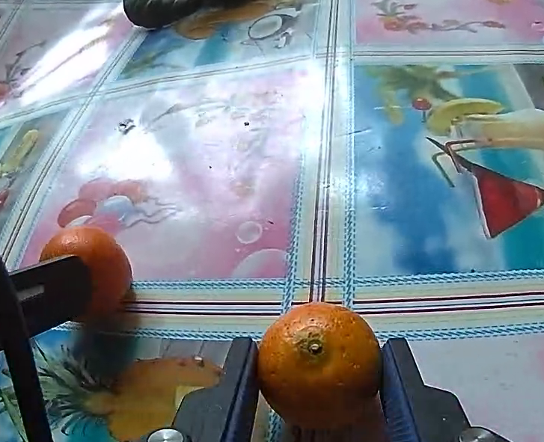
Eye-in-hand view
**Question:** Find the depth of the surface at column 314, row 28. Answer in mm.
**Answer:** 260

**Question:** Please compute the straight-line distance between the surface at column 63, row 308 and the surface at column 68, row 411. Answer in mm.
**Answer:** 43

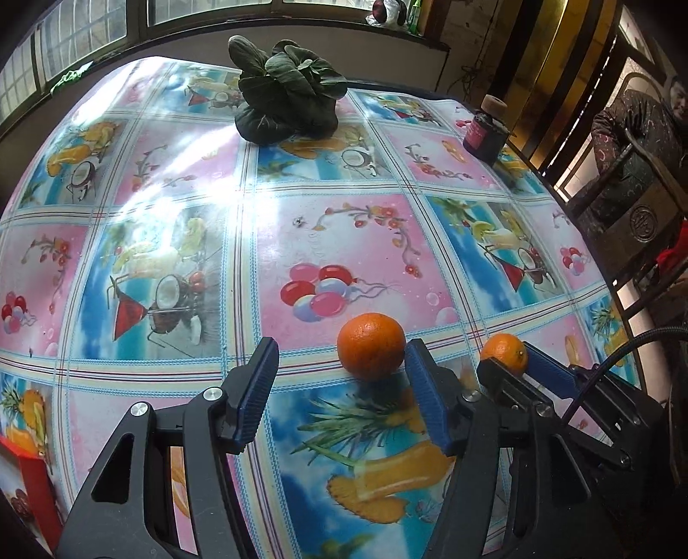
**Question:** Find the depth of the surface at column 395, row 375. Answer in mm.
**Answer:** 143

**Question:** Please compute the straight-line distance between the surface at column 395, row 375 and the surface at column 187, row 214. Answer in mm.
**Answer:** 191

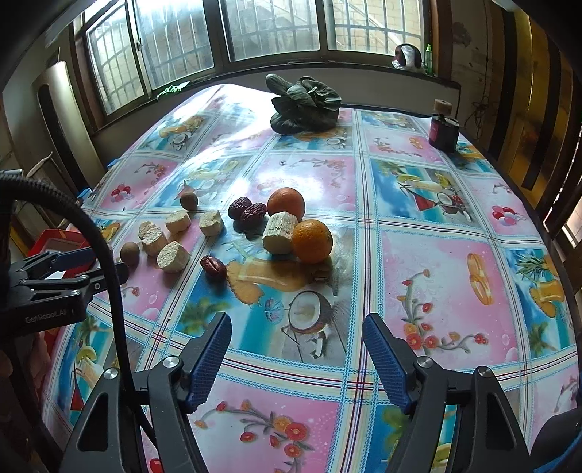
**Question:** Find the depth of the surface at column 427, row 337. Answer in mm.
**Answer:** 123

**Question:** Please compute the straight-line distance between the surface at column 455, row 292 and the surface at column 354, row 425. Answer in mm.
**Answer:** 126

